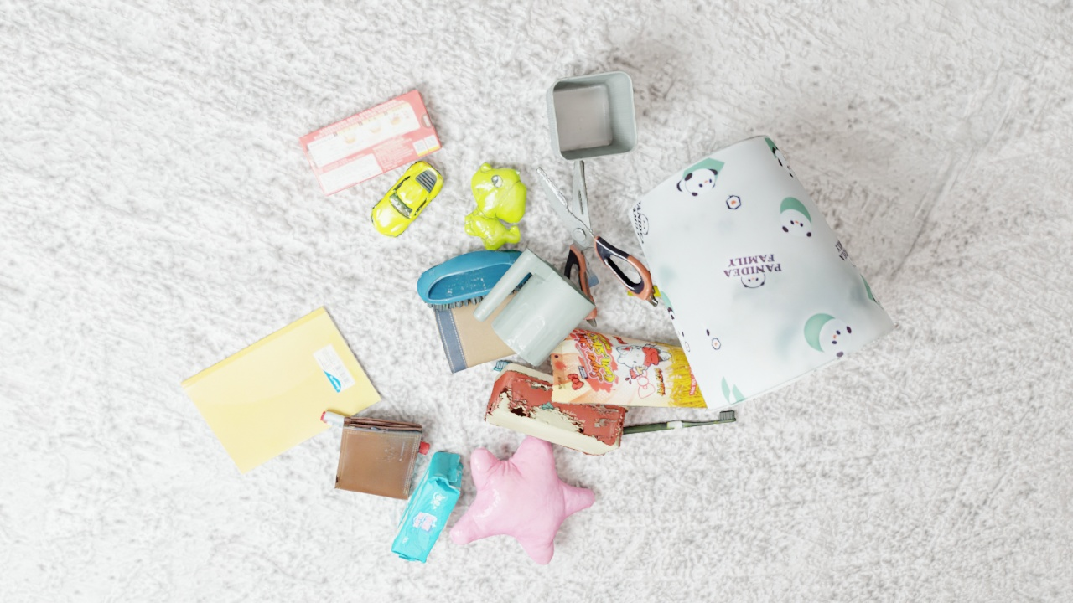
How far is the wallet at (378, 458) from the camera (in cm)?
98.9
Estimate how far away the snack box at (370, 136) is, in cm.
91.7
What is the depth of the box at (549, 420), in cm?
97.3
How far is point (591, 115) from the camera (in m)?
0.847
